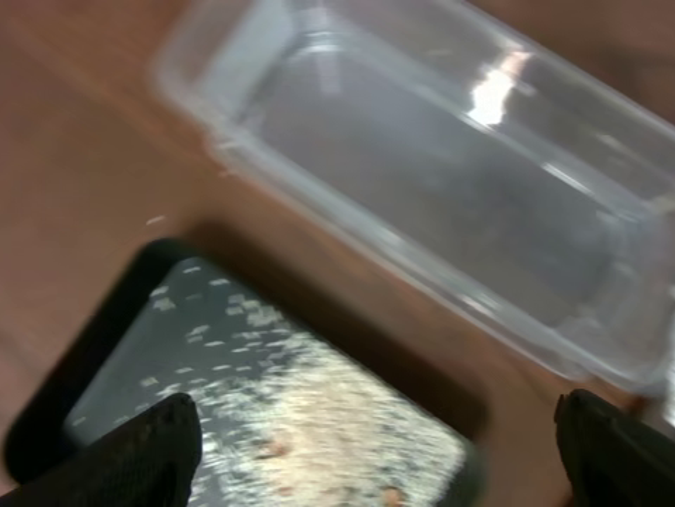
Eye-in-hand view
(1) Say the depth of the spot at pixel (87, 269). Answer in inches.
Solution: 14.5 inches
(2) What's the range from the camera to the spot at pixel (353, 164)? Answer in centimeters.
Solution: 35.4 centimeters
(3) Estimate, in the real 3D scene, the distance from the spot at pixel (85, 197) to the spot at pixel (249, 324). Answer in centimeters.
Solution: 17.0 centimeters
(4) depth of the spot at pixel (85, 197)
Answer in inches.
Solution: 14.9 inches
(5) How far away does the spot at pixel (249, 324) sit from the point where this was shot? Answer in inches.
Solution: 13.4 inches
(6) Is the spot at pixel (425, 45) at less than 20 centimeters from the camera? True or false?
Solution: false
